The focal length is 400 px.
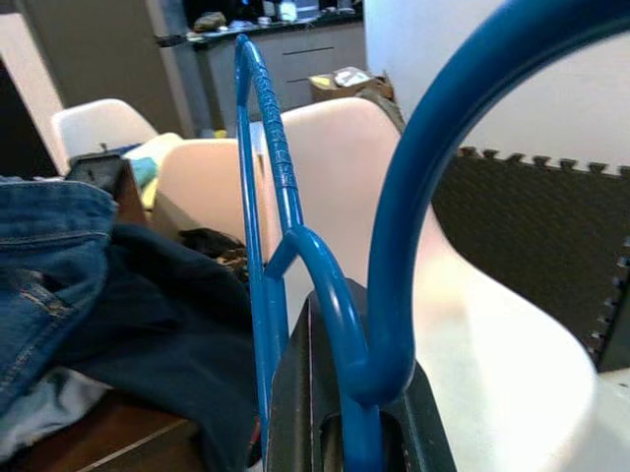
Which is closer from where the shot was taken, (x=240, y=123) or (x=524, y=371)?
(x=240, y=123)

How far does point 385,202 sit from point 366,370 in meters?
0.027

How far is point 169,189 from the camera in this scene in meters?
0.839

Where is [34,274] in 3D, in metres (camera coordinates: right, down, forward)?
(-0.186, 0.029, 0.264)

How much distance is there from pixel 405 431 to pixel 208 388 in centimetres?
27.1

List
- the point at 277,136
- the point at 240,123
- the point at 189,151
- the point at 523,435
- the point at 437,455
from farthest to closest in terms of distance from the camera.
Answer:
the point at 189,151 → the point at 523,435 → the point at 240,123 → the point at 277,136 → the point at 437,455

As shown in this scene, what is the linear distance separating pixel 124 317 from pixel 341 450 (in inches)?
10.91

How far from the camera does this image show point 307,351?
0.246 feet

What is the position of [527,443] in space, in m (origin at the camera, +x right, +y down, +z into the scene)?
(0.298, 0.301, 0.560)

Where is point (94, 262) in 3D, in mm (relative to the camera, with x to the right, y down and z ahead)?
(-160, 23, 288)

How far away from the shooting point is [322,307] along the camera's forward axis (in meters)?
0.075

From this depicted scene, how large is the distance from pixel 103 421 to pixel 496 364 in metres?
0.597

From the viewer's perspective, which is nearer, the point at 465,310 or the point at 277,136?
the point at 277,136

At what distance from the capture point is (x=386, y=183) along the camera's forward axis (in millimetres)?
61

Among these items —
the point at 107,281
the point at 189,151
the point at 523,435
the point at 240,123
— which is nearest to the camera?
the point at 240,123

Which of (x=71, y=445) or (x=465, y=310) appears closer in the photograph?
(x=71, y=445)

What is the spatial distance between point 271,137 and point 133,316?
22.5 centimetres

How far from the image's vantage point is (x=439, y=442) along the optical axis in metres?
0.064

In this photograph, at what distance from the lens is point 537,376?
63.5 cm

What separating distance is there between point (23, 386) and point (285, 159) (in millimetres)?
252

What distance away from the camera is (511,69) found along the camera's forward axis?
5.0cm

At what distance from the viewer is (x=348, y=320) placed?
0.069m

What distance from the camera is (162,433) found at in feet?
0.898
